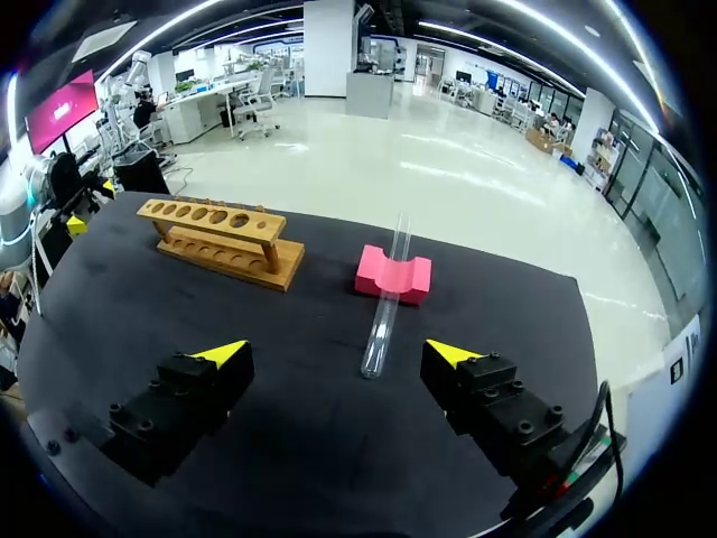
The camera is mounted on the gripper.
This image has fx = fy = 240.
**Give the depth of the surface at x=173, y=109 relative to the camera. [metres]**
About 2.21 m.

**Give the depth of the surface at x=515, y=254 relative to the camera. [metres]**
About 1.45 m.

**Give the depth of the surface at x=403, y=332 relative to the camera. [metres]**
About 0.24 m.

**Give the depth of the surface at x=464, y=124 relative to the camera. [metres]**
About 3.49 m.

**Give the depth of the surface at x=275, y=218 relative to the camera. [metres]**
About 0.23 m.

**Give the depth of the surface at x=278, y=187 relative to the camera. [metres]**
About 1.81 m.

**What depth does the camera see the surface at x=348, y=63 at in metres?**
About 3.40 m.

